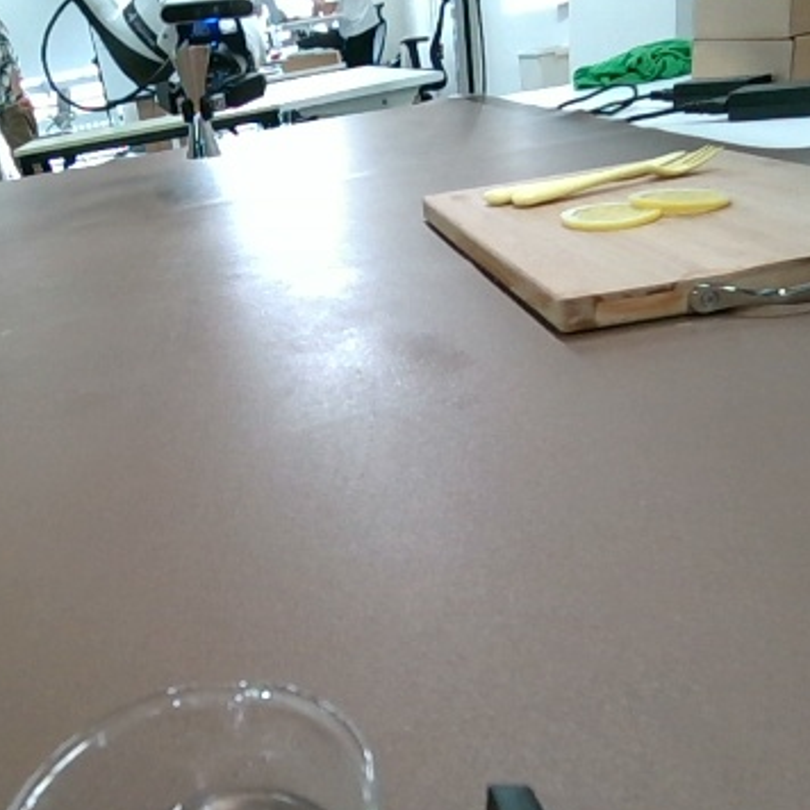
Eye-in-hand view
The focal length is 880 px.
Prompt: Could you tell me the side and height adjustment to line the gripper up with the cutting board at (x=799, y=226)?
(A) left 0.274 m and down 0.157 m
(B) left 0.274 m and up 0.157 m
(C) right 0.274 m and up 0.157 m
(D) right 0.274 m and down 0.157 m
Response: (C)

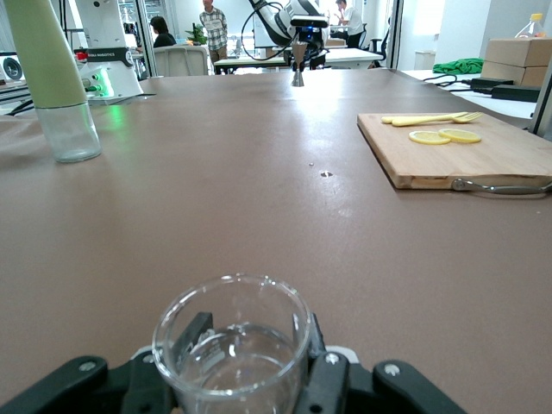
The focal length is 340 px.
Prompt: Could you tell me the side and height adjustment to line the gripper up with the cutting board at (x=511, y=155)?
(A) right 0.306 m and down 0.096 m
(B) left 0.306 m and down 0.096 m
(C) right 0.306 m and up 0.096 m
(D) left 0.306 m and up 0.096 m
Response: (C)

